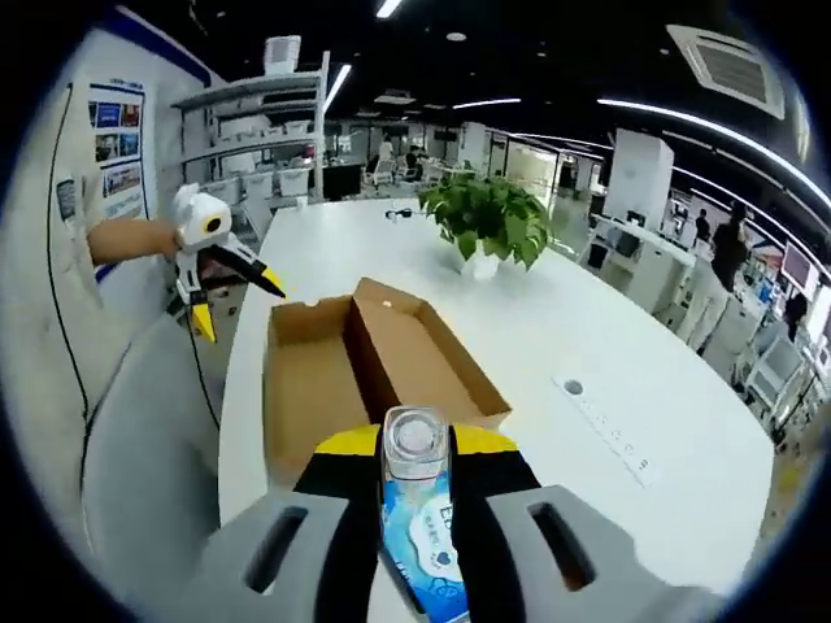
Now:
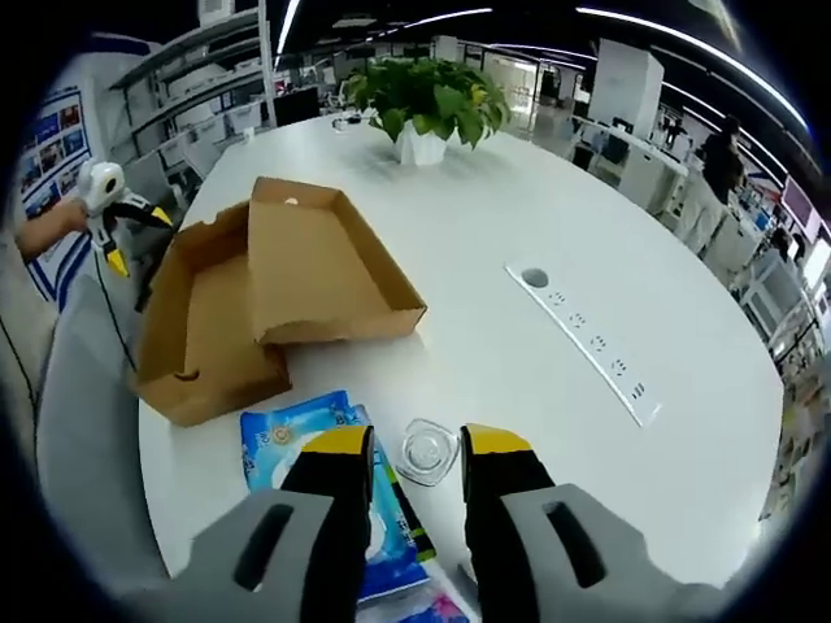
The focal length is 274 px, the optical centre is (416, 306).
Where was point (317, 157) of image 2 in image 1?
[381, 251]
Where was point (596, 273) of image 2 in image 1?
[615, 381]
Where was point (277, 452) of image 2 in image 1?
[413, 511]
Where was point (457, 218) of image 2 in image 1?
[515, 336]
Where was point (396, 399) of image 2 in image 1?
hidden
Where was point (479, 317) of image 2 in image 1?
[538, 417]
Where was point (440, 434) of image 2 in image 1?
hidden
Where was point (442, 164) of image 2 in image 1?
[495, 278]
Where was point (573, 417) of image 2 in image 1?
[600, 482]
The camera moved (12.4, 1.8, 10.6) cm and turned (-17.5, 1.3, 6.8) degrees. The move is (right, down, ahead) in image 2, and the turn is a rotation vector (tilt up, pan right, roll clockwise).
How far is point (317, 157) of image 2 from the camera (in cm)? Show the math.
In image 1: (381, 251)
Lens distortion: too large to triangulate
Estimated depth ≈ 70.1 cm
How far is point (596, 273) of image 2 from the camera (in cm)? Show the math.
In image 1: (615, 381)
Lens distortion: too large to triangulate
Estimated depth ≈ 36.7 cm
